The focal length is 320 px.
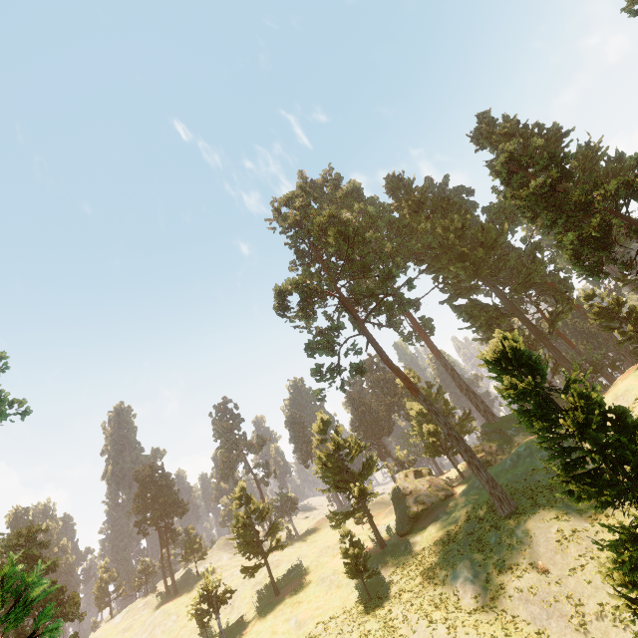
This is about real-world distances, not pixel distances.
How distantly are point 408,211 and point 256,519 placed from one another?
54387 mm

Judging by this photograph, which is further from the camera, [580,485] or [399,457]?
[399,457]

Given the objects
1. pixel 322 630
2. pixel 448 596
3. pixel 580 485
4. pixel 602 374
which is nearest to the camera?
pixel 580 485

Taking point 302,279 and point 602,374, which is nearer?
point 302,279

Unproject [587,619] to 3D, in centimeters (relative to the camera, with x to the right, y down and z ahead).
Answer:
(1553, 1737, 1844)

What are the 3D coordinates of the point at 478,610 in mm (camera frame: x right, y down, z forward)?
(11145, 20438, 22359)

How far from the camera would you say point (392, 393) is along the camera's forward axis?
72438mm

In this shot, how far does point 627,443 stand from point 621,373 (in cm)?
7558

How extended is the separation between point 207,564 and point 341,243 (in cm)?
7298

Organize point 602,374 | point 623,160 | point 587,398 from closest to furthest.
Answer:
point 587,398, point 623,160, point 602,374

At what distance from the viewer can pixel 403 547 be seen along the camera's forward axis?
34031mm

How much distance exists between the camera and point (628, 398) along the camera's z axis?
29.0 metres

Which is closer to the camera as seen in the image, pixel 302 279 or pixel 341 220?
pixel 302 279

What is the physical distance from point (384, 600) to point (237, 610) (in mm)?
26077

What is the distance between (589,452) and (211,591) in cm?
4622

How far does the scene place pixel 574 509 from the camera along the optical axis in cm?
2439

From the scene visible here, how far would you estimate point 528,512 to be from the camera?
26.0 m

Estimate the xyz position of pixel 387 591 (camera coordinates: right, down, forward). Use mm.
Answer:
(6278, 25066, 29328)

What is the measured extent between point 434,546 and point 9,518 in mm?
99394

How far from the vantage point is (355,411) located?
72.8m

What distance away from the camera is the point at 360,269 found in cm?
4172

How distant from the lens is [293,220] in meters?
44.3

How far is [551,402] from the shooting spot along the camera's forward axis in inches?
456
